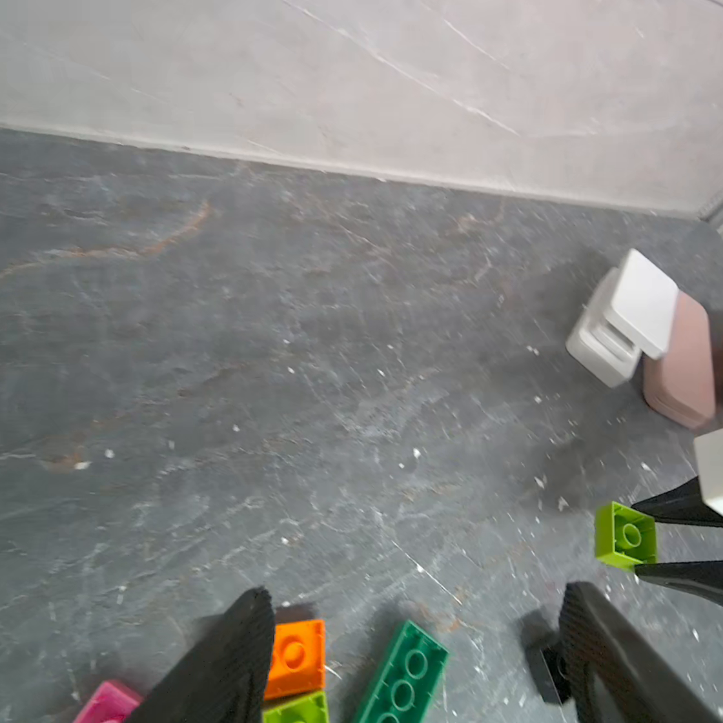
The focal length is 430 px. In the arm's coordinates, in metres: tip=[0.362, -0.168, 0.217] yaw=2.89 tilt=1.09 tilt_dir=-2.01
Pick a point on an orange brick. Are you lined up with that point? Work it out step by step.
Orange brick: pixel (294, 656)
Where the gripper would land if it went straight down: (305, 654)
Error right in the picture ≈ -0.007 m
Error up in the picture ≈ -0.001 m
Picture right, in the arm's axes = (cos(yaw), sin(yaw)) = (cos(2.89), sin(2.89)) = (-0.969, 0.249)
Picture up, in the arm's axes = (-sin(yaw), cos(yaw)) = (-0.249, -0.969)
Move = error right * picture right + error up * picture up = -0.007 * (-0.969, 0.249) + (-0.001) * (-0.249, -0.969) = (0.007, -0.001) m
New position = tip + move = (0.362, -0.168) + (0.007, -0.001) = (0.369, -0.169) m
Distance to move = sqrt(0.007^2 + (-0.001)^2) = 0.007 m
Lined up (within 0.02 m)? 0.007 < 0.02, so yes
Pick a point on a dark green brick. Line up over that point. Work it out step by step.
Dark green brick: pixel (399, 693)
Where the gripper would land if it went straight down: (305, 654)
Error right in the picture ≈ 0.054 m
Error up in the picture ≈ -0.017 m
Picture right, in the arm's axes = (cos(yaw), sin(yaw)) = (cos(2.89), sin(2.89)) = (-0.969, 0.249)
Picture up, in the arm's axes = (-sin(yaw), cos(yaw)) = (-0.249, -0.969)
Move = error right * picture right + error up * picture up = 0.054 * (-0.969, 0.249) + (-0.017) * (-0.249, -0.969) = (-0.048, 0.030) m
New position = tip + move = (0.362, -0.168) + (-0.048, 0.030) = (0.314, -0.138) m
Distance to move = sqrt((-0.048)^2 + 0.030^2) = 0.057 m
Lined up before the move (within 0.02 m)? 0.057 >= 0.02, so no
